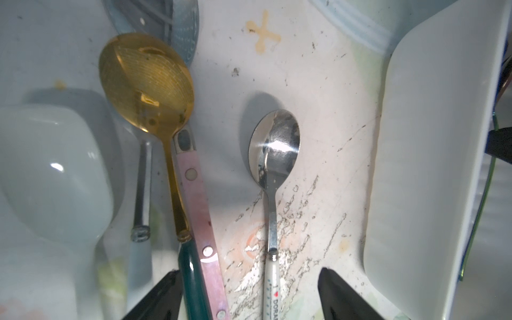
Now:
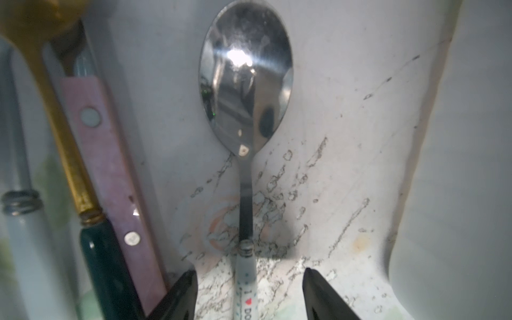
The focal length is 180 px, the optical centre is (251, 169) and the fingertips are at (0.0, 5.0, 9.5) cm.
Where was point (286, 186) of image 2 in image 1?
[295, 208]
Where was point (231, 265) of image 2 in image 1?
[260, 269]
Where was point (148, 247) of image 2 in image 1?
[217, 257]
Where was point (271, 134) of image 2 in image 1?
[286, 176]
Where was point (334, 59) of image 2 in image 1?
[319, 130]
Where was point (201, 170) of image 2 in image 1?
[243, 202]
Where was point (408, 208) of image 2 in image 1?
[371, 218]
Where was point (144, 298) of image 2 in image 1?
[211, 296]
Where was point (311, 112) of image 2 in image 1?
[308, 161]
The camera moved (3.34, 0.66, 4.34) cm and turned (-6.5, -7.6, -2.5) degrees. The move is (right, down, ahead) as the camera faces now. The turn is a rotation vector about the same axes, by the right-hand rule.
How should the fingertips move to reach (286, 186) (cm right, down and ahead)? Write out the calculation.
In image 1: (295, 208)
Lens distortion: small
With the camera's turn undone = (295, 208) rotated by (6.5, 7.6, 2.5) degrees = (319, 191)
Parallax in x = 319 − 286 = 33 px
Pixels from centre = 319 − 251 = 68 px
Depth = (focal length × move right − pixels from centre × move ahead) ÷ parallax = (180 × 3.34 − 68 × 4.34) ÷ 33 = (601.2 − 295.12) ÷ 33 = 306.08 ÷ 33 = 9.3 cm
Right of the camera = (x − centre x) × depth ÷ focal length = (286 − 251) × 9.3 ÷ 180 = 1.8 cm
Down from the camera = (y − centre y) × depth ÷ focal length = (186 − 169) × 9.3 ÷ 180 = 0.9 cm
Offset = (right, down, depth) − fingertips = (1.8, 0.9, 9.3) − (0.0, 5.0, 9.5) = (1.8, -4.1, -0.2) cm
Between the fingers? no
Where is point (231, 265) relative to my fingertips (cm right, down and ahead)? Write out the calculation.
In image 1: (260, 269)
Lens distortion: small
With the camera's turn undone = (260, 269) rotated by (6.5, 7.6, 2.5) degrees = (279, 246)
Parallax in x = 279 − 231 = 48 px
Pixels from centre = 279 − 251 = 28 px
Depth = (focal length × move right − pixels from centre × move ahead) ÷ parallax = (180 × 3.34 − 28 × 4.34) ÷ 48 = (601.2 − 121.52) ÷ 48 = 479.68 ÷ 48 = 10.0 cm
Right of the camera ≈ -1.1 cm
Down from the camera ≈ 5.0 cm
Offset = (right, down, depth) − fingertips = (-1.1, 5.0, 10.0) − (0.0, 5.0, 9.5) = (-1.1, 0.0, 0.5) cm
Between the fingers? yes
